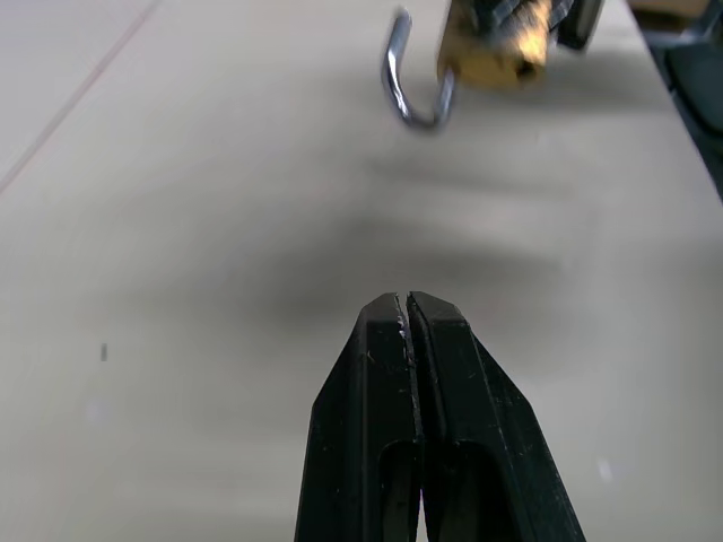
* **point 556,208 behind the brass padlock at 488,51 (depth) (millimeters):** 128
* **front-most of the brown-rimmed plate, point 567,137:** Not in frame
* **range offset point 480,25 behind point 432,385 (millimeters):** 37
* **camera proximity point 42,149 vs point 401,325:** point 401,325
